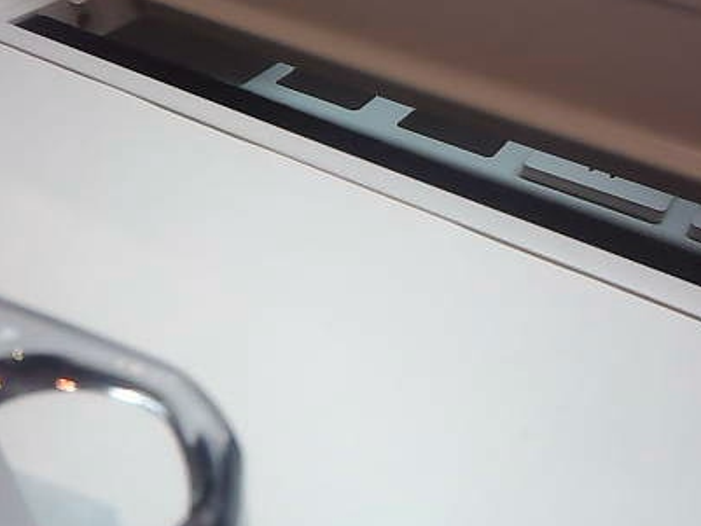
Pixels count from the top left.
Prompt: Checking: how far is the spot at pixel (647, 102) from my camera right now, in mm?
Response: Depth: 321 mm.

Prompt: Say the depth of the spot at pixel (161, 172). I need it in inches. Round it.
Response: Maybe 11 in.

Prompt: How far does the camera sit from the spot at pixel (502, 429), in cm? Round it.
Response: Roughly 20 cm.

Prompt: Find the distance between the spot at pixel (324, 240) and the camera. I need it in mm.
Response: The depth is 262 mm.

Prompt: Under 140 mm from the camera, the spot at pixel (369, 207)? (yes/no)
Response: No

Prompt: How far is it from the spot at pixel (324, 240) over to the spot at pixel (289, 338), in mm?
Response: Approximately 47 mm.

